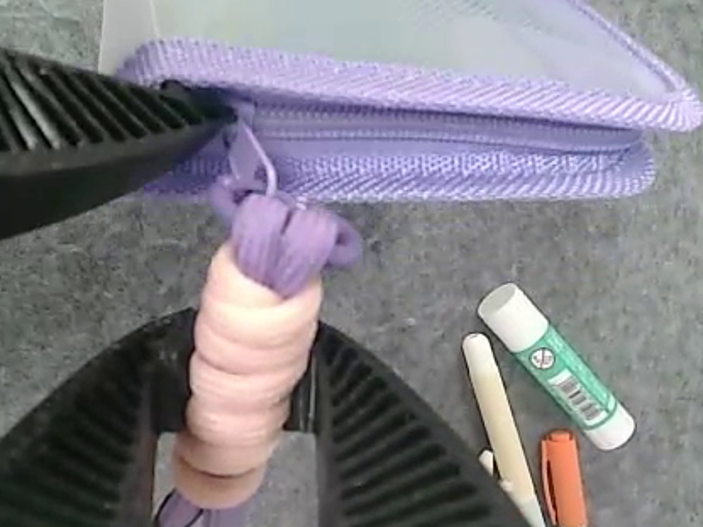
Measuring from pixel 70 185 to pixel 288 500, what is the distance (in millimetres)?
251

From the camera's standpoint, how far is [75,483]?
0.091m

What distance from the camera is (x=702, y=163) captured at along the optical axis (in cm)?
39.3

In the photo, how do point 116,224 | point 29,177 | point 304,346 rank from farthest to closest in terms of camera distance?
point 116,224
point 304,346
point 29,177

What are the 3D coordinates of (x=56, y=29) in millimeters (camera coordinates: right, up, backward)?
(-113, 90, -281)

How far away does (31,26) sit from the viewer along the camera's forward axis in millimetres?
278

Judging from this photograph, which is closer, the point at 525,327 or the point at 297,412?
the point at 297,412

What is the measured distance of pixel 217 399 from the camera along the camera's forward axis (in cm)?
11.7

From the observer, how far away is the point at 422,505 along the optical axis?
93 millimetres

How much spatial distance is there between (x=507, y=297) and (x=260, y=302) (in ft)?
0.777

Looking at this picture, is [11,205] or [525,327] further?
[525,327]

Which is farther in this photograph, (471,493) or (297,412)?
(297,412)

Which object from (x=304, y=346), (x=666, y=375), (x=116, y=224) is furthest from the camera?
(x=666, y=375)

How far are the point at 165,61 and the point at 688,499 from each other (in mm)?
350

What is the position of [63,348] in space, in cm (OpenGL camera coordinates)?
(-11.0, -3.3, -28.8)

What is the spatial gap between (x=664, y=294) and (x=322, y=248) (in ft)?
1.019

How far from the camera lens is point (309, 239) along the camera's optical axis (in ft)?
0.368

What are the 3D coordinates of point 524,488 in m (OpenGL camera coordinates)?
(0.071, -0.093, -0.340)

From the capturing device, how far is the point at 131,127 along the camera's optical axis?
0.109 meters

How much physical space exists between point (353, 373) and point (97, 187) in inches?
1.86

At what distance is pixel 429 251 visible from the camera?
1.120 feet

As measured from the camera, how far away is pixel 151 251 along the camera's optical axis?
298 millimetres
